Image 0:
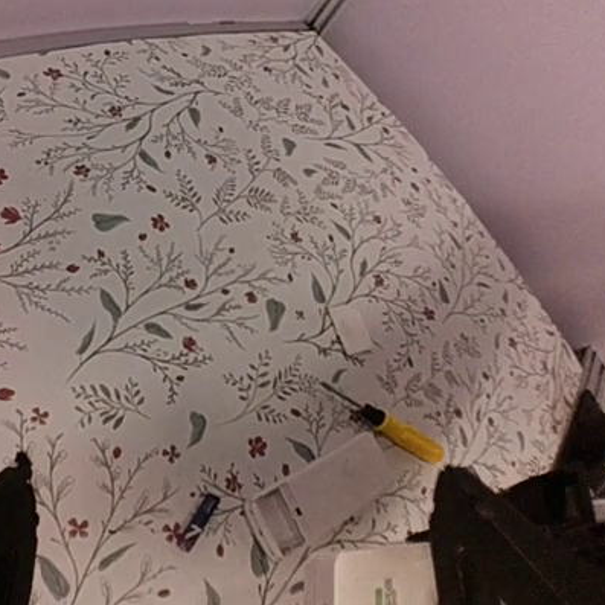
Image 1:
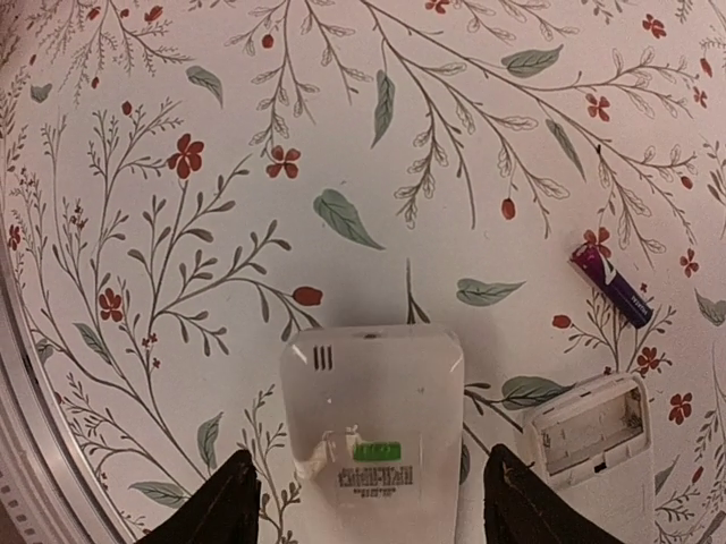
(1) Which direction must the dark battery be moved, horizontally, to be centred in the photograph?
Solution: Left.
